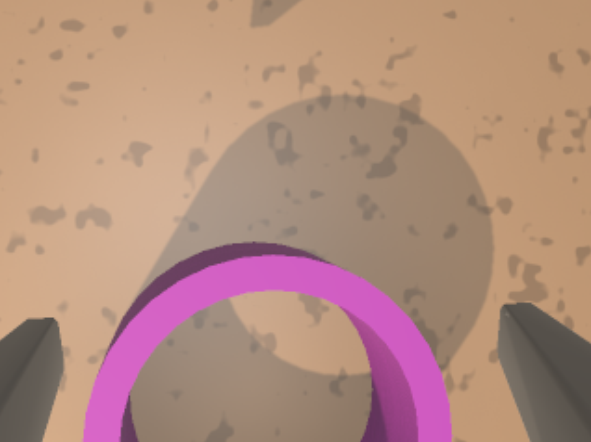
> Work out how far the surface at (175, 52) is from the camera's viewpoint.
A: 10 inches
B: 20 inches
A
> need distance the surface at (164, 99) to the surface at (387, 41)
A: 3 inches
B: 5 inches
A
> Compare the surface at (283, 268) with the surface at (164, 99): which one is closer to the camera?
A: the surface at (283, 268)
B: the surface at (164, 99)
A
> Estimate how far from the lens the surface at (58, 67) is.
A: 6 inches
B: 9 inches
B
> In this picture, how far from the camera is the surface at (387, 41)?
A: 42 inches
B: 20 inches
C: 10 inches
C
